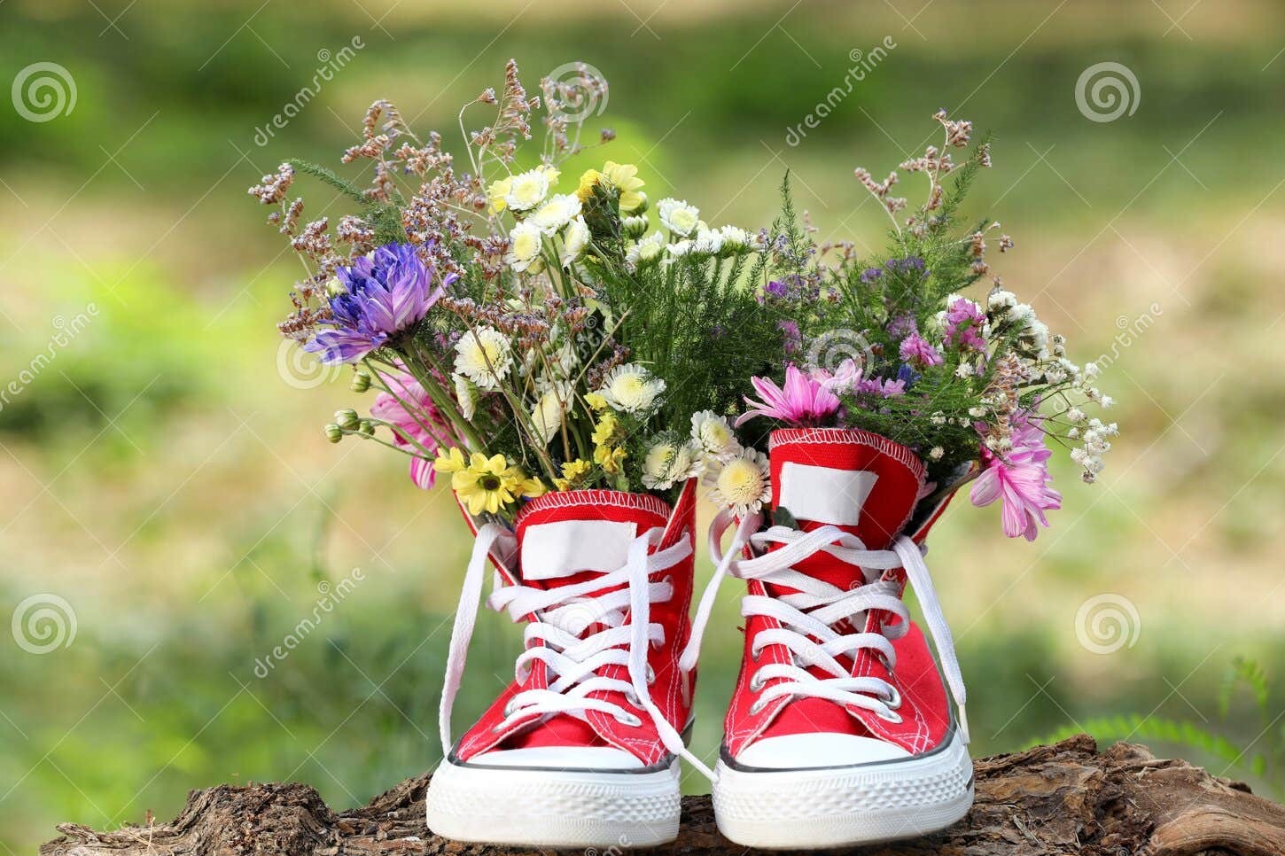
[request] Checking: how far is the white rubber toe cap located at x=559, y=758 from my camera right now?
[A] 81.0 centimetres [B] 42.6 centimetres [C] 22.4 centimetres [D] 154.3 centimetres
[reply] A
[request] Tell me if the bouquet of wildflowers located at x=522, y=305 is nearer to the camera than 140 centimetres.
[A] No [B] Yes
[reply] B
[request] How distant is the white rubber toe cap located at x=559, y=758 from the red sneaker located at x=840, y=658?
[A] 13.0 centimetres [B] 7.0 centimetres
[reply] A
